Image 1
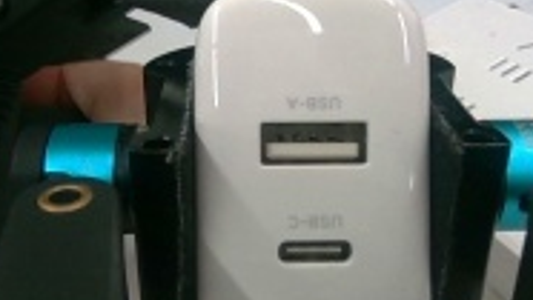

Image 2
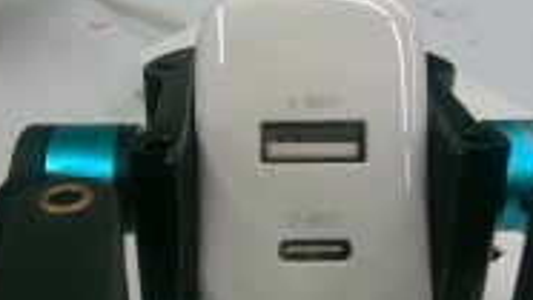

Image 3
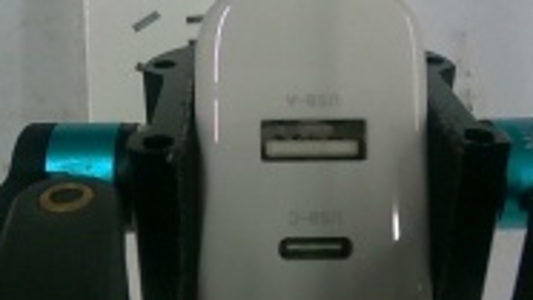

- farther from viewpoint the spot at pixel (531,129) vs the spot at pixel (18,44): The spot at pixel (18,44).
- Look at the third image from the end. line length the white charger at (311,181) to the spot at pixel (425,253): 2.1 cm.
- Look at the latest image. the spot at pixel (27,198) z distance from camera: 7.6 cm.
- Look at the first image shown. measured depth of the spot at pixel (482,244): 8.9 cm.
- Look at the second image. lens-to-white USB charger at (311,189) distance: 9.3 cm.
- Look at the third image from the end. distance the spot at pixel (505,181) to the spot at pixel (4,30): 9.3 cm.
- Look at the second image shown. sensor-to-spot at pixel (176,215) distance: 8.5 cm.
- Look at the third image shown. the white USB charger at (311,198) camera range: 9.4 cm.
